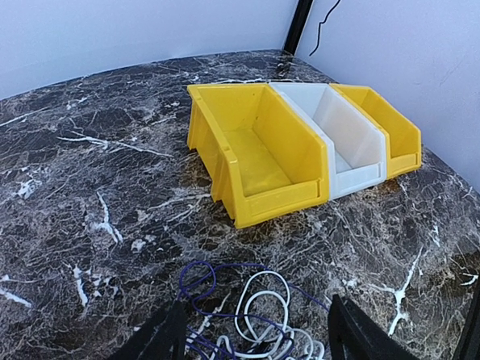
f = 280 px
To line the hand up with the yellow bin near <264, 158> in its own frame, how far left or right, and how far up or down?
right 14 mm, down 56 mm
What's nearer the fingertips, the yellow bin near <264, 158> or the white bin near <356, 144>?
yellow bin
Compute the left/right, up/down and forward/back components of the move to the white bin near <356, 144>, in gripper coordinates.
right 154 mm, down 42 mm, forward 315 mm
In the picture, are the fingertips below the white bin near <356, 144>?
yes
